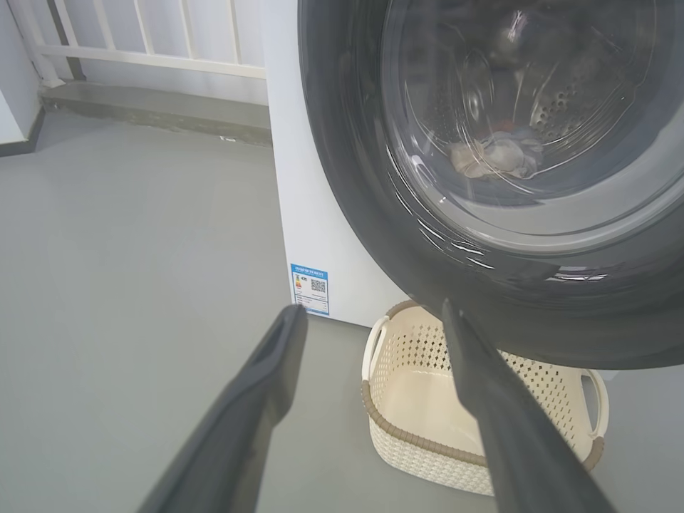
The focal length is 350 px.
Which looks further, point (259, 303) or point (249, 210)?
point (249, 210)

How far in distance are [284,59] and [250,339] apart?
1.516 ft

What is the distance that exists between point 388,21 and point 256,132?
1008mm

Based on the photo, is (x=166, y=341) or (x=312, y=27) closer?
(x=312, y=27)

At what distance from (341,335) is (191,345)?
270mm

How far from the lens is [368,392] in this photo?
412 mm

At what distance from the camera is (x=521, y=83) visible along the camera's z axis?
0.369 m

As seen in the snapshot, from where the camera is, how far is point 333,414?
1.767 feet

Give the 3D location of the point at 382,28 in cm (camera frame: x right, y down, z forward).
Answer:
(4.4, -24.4, 37.4)

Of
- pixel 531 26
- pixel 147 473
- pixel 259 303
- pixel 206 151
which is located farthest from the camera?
pixel 206 151

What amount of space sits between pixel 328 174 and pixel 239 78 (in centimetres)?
117.0

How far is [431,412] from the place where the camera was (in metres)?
0.539

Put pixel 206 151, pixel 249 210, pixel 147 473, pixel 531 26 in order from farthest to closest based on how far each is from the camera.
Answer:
pixel 206 151
pixel 249 210
pixel 147 473
pixel 531 26

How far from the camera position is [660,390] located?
0.553 metres

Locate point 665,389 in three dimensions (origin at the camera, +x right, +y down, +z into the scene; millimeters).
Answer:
(607, 250, 553)

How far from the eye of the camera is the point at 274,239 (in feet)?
2.991

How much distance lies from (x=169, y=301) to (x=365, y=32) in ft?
2.025

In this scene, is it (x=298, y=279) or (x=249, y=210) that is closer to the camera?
(x=298, y=279)

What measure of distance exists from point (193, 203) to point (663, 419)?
119.6 centimetres

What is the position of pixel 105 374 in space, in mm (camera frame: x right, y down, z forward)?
(-389, 196, 603)

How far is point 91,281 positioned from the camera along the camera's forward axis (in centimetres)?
78.7

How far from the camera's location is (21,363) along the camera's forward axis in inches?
24.32

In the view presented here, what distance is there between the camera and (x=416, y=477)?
0.458 m
